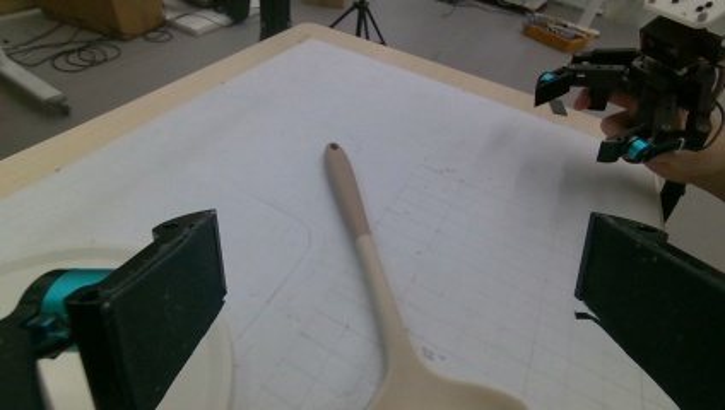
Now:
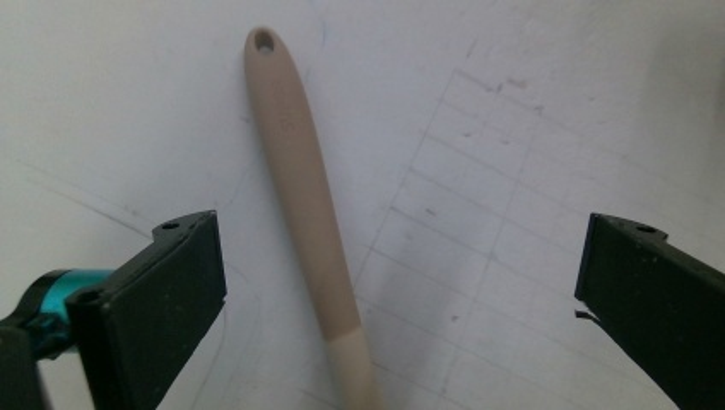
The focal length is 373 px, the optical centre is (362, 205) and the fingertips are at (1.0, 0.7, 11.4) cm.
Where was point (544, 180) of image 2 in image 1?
[465, 206]
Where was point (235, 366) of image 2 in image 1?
[313, 256]
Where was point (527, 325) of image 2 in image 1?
[458, 259]
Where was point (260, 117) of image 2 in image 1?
[331, 173]
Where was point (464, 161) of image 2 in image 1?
[423, 196]
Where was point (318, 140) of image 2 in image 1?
[355, 184]
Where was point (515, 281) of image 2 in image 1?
[451, 242]
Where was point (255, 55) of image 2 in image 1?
[330, 150]
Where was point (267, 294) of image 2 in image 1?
[329, 233]
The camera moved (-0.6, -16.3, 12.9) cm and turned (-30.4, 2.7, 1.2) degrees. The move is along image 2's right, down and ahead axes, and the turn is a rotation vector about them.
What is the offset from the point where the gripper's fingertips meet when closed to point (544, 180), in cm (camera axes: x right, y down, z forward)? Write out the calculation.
Match in image 1: (465, 206)
Lens distortion: small
Without the rotation = (465, 206) rotated by (30.4, -2.7, -1.2) degrees = (458, -14)
Shift in y = -14 - 180 = -194 px
Pixels from centre = -14 - 205 = -219 px
Depth = (focal length · move down - pixels from centre · move ahead) / shift = (373 · (-16.3) - (-219) · 12.9) / (-194) = (-6079.9 - (-2825.1)) / (-194) = -3254.8 / (-194) = 16.8 cm
Right of the camera = (x - centre x) · depth / focal length = (544 - 362) · 16.8 / 373 = 8.2 cm
Down from the camera = (y - centre y) · depth / focal length = (180 - 205) · 16.8 / 373 = -1.1 cm
Offset = (right, down, depth) - fingertips = (8.2, -1.1, 16.8) - (1.0, 0.7, 11.4) = (7.2, -1.8, 5.4) cm
Would the fingertips close on that exact spot? no
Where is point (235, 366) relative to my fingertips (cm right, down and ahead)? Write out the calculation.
Match in image 1: (313, 256)
Lens distortion: small
Without the rotation = (313, 256) rotated by (30.4, -2.7, -1.2) degrees = (289, 51)
Shift in y = 51 - 366 = -315 px
Pixels from centre = 51 - 205 = -154 px
Depth = (focal length · move down - pixels from centre · move ahead) / shift = (373 · (-16.3) - (-154) · 12.9) / (-315) = (-6079.9 - (-1986.6)) / (-315) = -4093.3 / (-315) = 13.0 cm
Right of the camera = (x - centre x) · depth / focal length = (235 - 362) · 13.0 / 373 = -4.4 cm
Down from the camera = (y - centre y) · depth / focal length = (366 - 205) · 13.0 / 373 = 5.6 cm
Offset = (right, down, depth) - fingertips = (-4.4, 5.6, 13.0) - (1.0, 0.7, 11.4) = (-5.4, 4.9, 1.6) cm
Would the fingertips close on that exact spot? no
